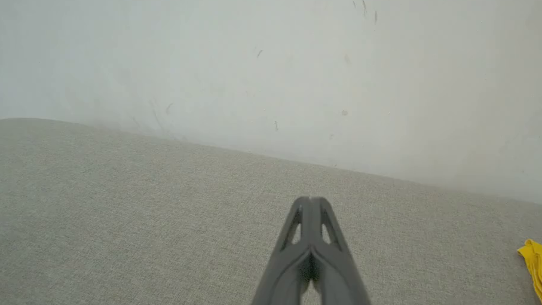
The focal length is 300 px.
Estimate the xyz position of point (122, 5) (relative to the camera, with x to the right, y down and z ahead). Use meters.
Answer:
(-0.253, -0.252, 0.548)

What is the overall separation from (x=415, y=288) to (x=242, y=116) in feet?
1.407

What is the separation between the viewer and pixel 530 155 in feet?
1.392

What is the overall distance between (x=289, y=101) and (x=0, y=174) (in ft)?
1.331

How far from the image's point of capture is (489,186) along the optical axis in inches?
18.64

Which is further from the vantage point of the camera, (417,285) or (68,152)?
(68,152)

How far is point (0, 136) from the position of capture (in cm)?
51.1

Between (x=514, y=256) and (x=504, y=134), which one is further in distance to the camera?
(x=504, y=134)

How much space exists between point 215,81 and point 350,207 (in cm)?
35.3

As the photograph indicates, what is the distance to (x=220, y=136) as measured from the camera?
0.623 m

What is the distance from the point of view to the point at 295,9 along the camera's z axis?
1.471ft

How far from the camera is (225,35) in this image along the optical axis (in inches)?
20.04

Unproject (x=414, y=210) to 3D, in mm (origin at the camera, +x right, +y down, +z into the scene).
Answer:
(174, 71, 338)

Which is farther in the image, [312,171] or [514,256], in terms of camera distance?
[312,171]

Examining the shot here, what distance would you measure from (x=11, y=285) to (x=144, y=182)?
15.6 cm

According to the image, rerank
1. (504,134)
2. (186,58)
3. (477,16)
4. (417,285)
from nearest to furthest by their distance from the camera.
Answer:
(417,285)
(477,16)
(504,134)
(186,58)

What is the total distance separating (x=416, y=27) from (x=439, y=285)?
342 mm

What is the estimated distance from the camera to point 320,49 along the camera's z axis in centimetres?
46.5

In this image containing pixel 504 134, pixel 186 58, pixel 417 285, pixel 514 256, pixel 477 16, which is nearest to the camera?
pixel 417 285

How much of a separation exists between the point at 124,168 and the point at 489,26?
0.519 m

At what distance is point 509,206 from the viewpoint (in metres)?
0.359

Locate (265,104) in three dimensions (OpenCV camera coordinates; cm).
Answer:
(-0.9, -8.6, 55.0)

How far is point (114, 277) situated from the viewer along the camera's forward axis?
255 millimetres
